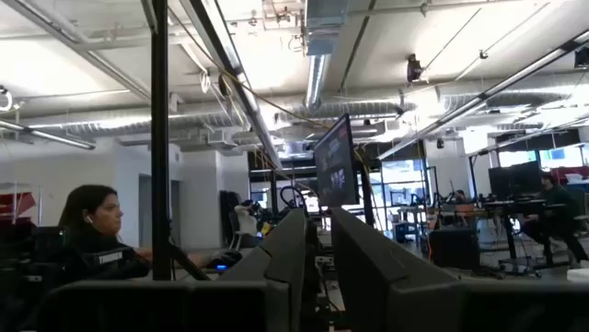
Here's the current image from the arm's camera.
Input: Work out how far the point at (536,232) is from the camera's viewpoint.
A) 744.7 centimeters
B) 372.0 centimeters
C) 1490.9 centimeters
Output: B
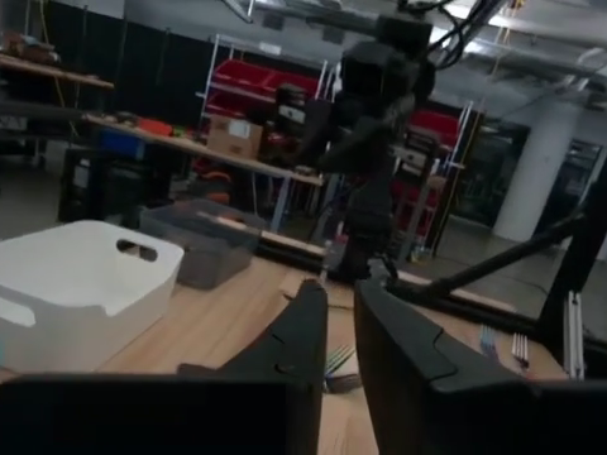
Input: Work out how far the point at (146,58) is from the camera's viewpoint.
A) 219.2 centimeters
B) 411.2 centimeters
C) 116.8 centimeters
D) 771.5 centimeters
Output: B
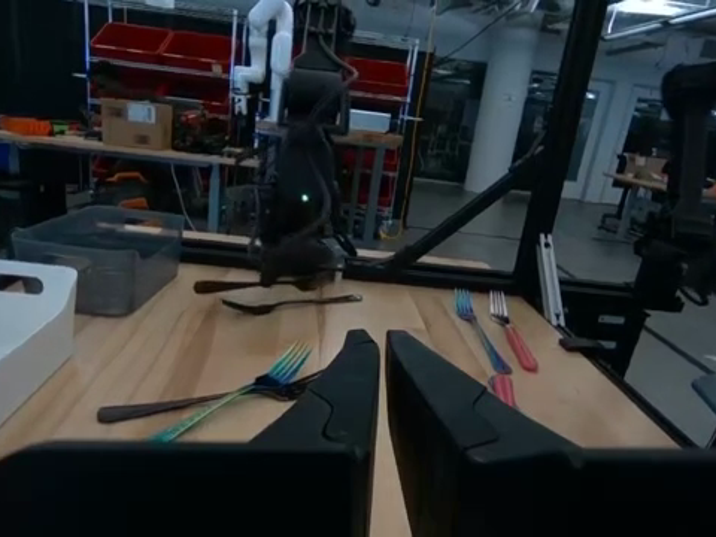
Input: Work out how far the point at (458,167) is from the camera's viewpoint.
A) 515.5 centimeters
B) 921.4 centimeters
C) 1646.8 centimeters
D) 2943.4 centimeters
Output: A
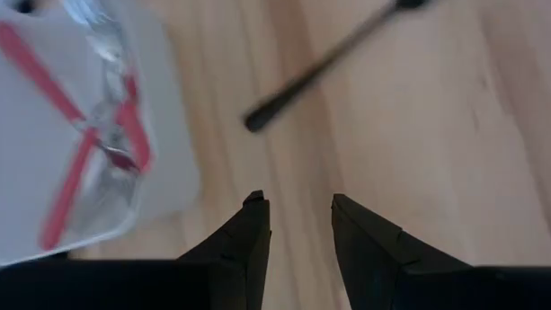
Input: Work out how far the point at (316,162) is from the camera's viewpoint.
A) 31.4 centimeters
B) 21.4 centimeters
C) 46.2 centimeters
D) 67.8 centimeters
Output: B
